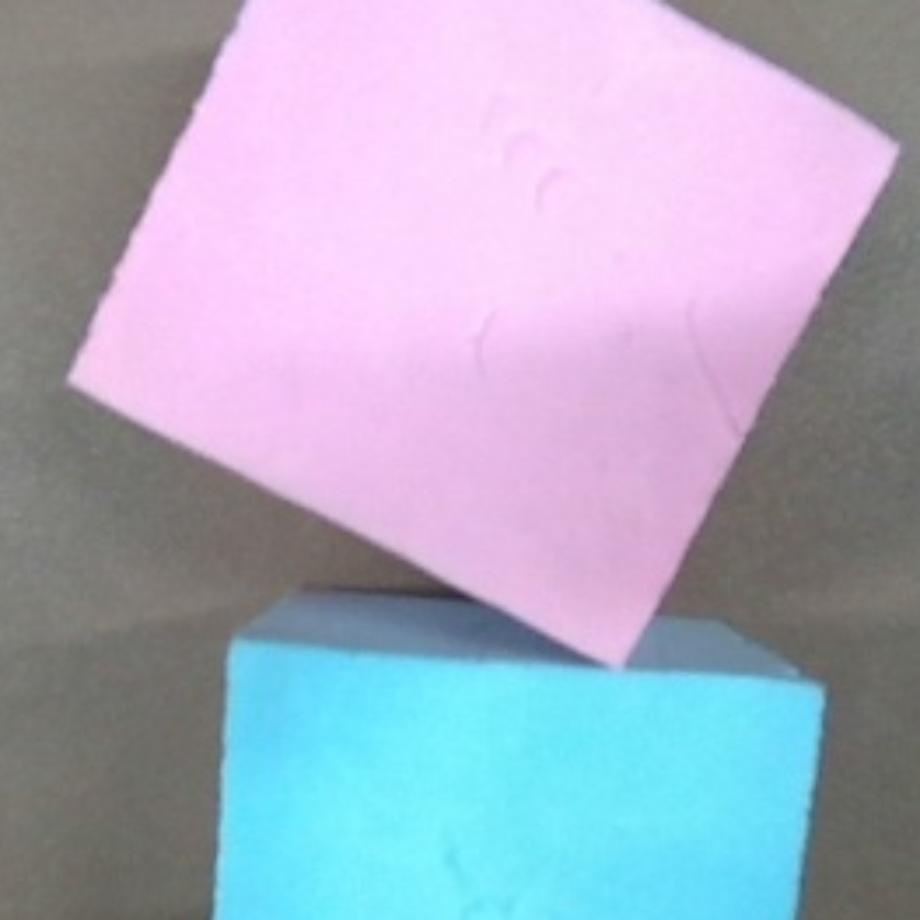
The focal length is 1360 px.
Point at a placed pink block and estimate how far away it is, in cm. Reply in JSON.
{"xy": [487, 246], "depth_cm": 13.3}
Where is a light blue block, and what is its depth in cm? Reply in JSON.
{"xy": [508, 858], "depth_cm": 14.2}
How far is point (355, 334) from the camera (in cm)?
13.4
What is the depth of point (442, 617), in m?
0.167
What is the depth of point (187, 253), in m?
0.132
